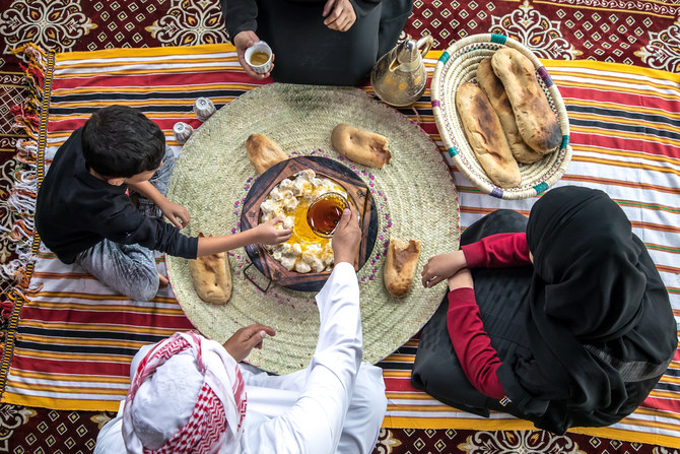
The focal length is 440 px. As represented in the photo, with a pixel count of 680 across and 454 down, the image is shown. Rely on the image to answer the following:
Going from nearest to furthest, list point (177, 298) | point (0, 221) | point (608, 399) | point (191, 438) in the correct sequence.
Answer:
1. point (191, 438)
2. point (608, 399)
3. point (177, 298)
4. point (0, 221)

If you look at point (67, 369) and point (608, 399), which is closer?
point (608, 399)

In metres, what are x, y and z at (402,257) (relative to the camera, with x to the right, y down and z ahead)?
(0.23, 0.11, 1.64)

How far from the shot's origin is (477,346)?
1.39 metres

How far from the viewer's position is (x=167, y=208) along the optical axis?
1639 mm

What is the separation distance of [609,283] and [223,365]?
873 mm

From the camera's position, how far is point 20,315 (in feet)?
6.05

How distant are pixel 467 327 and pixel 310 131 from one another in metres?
0.95

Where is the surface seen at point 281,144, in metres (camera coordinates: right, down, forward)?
(-0.23, -0.33, 1.77)

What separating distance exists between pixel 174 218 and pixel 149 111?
61 centimetres

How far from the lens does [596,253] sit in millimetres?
976

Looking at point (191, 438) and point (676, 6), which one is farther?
point (676, 6)

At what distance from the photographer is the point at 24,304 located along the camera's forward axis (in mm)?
1847

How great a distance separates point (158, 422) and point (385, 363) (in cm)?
105

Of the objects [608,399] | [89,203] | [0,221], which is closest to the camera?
[608,399]

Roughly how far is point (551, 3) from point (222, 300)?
206cm

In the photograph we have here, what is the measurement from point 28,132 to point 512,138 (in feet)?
6.78

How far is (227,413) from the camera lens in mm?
950

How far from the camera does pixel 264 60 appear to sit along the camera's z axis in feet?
5.34

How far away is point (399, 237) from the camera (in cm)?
171

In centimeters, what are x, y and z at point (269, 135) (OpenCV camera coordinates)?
(-28, -37, 177)

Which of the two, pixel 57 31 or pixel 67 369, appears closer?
pixel 67 369

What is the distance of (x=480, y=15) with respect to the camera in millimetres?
2127
